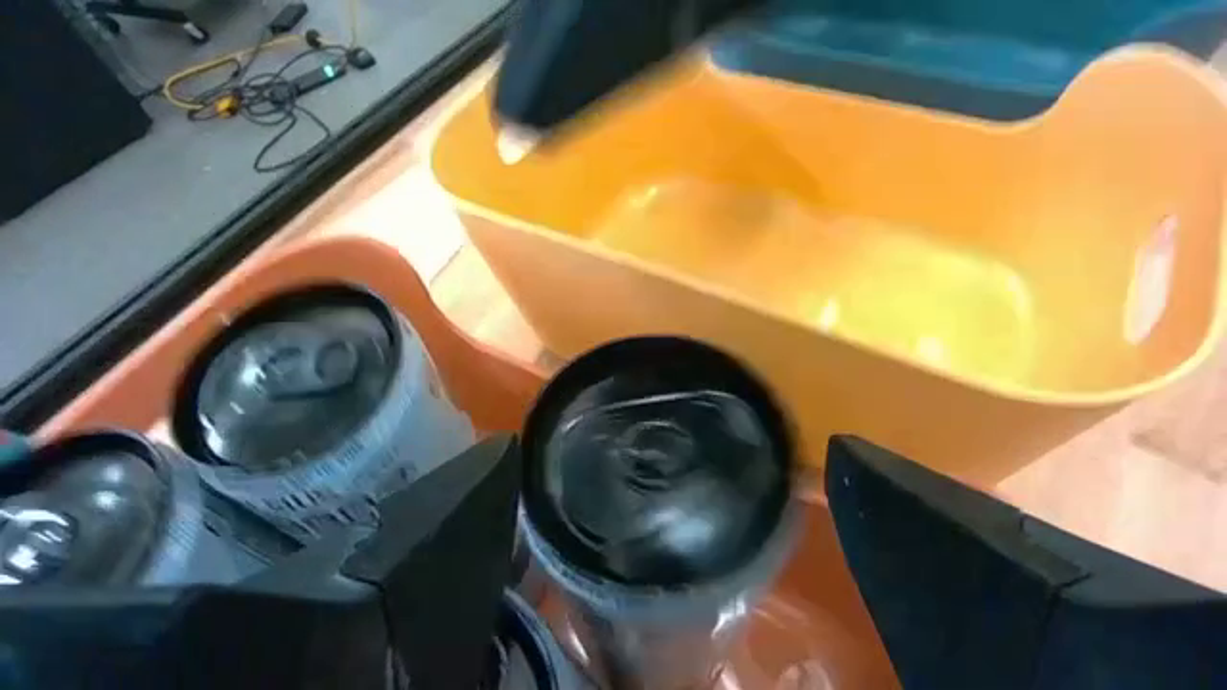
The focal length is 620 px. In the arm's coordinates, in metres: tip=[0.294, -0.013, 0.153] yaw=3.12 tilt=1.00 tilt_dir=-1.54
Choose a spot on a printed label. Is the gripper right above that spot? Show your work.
Printed label: pixel (388, 460)
Where the gripper would land: (676, 479)
Offset right in the picture ≈ -0.065 m
Offset up in the picture ≈ 0.015 m
Picture right, in the arm's axes = (cos(yaw), sin(yaw)) = (cos(3.12), sin(3.12)) = (-1.000, 0.022)
Picture up, in the arm's axes = (-sin(yaw), cos(yaw)) = (-0.022, -1.000)
Move = offset right * picture right + offset up * picture up = -0.065 * (-1.000, 0.022) + 0.015 * (-0.022, -1.000) = (0.065, -0.016) m
Goal = tip + move = (0.294, -0.013) + (0.065, -0.016) = (0.359, -0.029) m
Length of the move = sqrt(0.065^2 + (-0.016)^2) = 0.067 m
Lined up (within 0.02 m)? 0.067 >= 0.02, so no
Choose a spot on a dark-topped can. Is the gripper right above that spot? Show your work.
Dark-topped can: pixel (654, 470)
Where the gripper would land: (676, 479)
Offset right in the picture ≈ -0.004 m
Offset up in the picture ≈ 0.002 m
Picture right, in the arm's axes = (cos(yaw), sin(yaw)) = (cos(3.12), sin(3.12)) = (-1.000, 0.022)
Picture up, in the arm's axes = (-sin(yaw), cos(yaw)) = (-0.022, -1.000)
Move = offset right * picture right + offset up * picture up = -0.004 * (-1.000, 0.022) + 0.002 * (-0.022, -1.000) = (0.004, -0.002) m
Goal = tip + move = (0.294, -0.013) + (0.004, -0.002) = (0.298, -0.015) m
Length of the move = sqrt(0.004^2 + (-0.002)^2) = 0.004 m
Lined up (within 0.02 m)? 0.004 < 0.02, so yes
